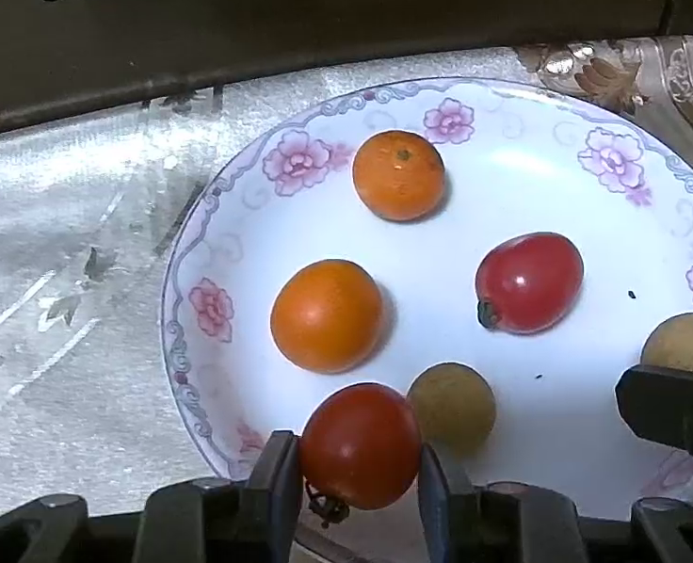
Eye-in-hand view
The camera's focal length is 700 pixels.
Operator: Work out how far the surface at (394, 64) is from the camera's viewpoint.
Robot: I'd estimate 29.0 centimetres.
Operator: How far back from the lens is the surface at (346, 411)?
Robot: Looks like 14.6 centimetres.
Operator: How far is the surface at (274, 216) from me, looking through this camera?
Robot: The depth is 23.5 centimetres.
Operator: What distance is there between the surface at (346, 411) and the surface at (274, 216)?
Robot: Just about 10.5 centimetres.
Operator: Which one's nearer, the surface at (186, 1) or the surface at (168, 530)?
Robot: It looks like the surface at (168, 530) is nearer.
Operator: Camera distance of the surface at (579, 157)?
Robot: 24.0 centimetres from the camera.
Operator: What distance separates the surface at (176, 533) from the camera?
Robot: Its depth is about 8.8 centimetres.
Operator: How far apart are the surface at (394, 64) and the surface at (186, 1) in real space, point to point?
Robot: It comes to 9.2 centimetres.
